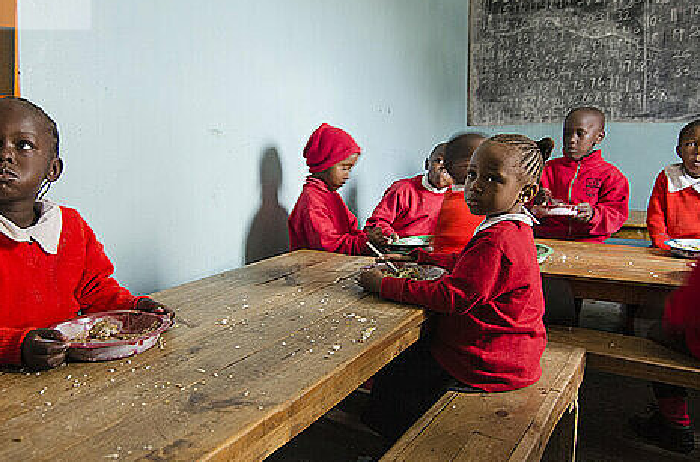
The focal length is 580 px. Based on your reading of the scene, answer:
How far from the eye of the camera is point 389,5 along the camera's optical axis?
454 cm

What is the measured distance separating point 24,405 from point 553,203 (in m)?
3.39

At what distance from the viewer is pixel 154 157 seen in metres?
2.48

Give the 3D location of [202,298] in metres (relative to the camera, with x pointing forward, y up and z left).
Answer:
(1.91, -0.23, 0.49)

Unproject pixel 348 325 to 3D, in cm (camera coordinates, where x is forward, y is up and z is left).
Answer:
(168, -27, 1)

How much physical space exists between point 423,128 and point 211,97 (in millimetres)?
2942

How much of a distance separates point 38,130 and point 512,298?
1.52 metres

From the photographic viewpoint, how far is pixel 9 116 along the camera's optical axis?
1.46m

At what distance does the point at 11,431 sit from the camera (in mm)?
983

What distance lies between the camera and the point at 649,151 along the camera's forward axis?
5.40 meters

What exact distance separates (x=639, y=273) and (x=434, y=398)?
109cm

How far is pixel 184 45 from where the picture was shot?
2.57 m

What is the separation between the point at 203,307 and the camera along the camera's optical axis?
5.92ft

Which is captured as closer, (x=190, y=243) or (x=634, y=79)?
(x=190, y=243)

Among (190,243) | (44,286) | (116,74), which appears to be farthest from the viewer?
(190,243)

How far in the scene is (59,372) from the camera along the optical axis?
1.24 meters

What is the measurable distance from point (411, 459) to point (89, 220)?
1481mm

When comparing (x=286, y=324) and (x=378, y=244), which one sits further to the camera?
(x=378, y=244)

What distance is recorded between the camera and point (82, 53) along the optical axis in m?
2.08

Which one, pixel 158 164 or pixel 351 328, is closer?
pixel 351 328

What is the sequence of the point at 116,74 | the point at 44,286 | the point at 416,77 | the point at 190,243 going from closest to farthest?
the point at 44,286 < the point at 116,74 < the point at 190,243 < the point at 416,77

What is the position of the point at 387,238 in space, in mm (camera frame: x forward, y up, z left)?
(3056, -38, -195)

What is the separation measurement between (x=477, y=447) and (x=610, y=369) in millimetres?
1084
